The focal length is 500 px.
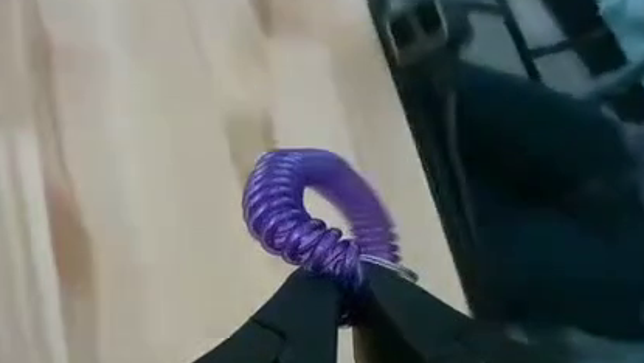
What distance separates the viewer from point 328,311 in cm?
7.9

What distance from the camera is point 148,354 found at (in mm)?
265

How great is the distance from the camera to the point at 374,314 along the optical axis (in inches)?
3.42

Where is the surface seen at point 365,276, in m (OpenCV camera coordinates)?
(0.008, 0.018, 0.097)

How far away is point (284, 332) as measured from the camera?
69 millimetres

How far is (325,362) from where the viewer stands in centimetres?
6.3

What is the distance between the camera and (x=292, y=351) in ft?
0.21

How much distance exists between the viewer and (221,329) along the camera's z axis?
0.29m

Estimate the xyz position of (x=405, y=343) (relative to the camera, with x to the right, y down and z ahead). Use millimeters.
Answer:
(12, 23, 72)

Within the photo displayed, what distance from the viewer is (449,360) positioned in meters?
0.06

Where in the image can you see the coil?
[318,221]
